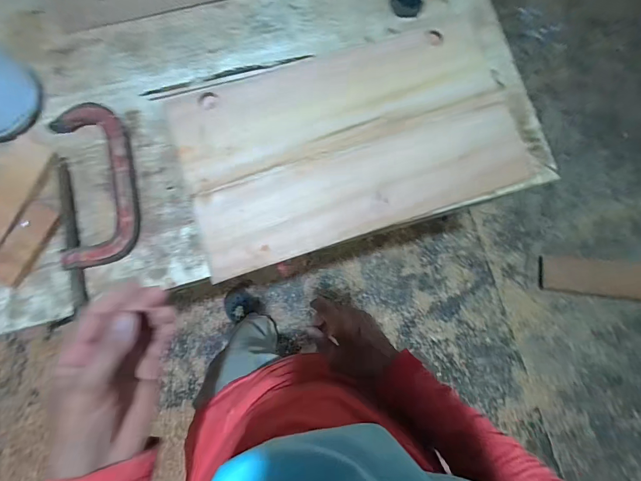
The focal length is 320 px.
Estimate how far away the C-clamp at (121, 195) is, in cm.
54.9
